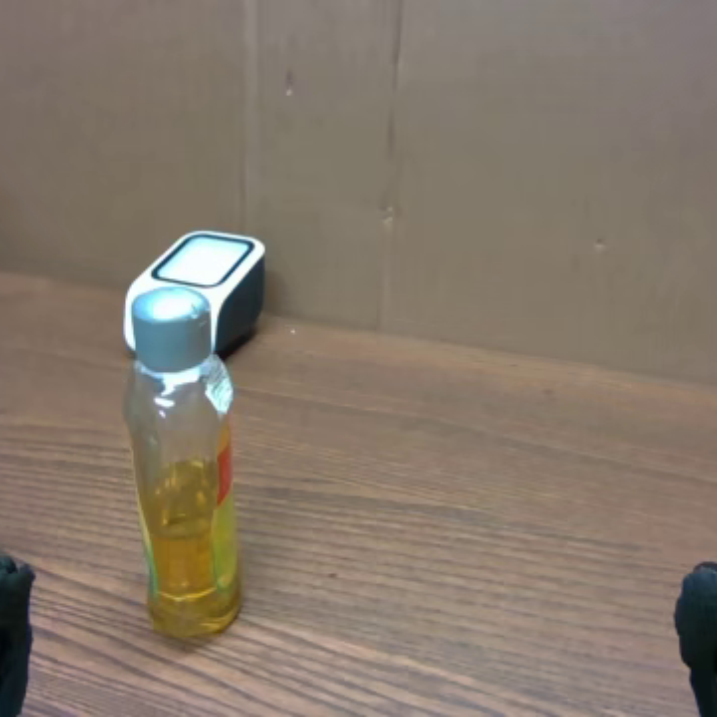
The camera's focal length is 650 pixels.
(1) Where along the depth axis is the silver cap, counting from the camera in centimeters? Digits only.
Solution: 25.4
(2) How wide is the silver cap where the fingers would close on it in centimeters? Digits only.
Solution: 2.9
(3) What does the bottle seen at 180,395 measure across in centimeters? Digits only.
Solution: 4.0
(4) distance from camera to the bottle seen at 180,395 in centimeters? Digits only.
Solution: 26.3
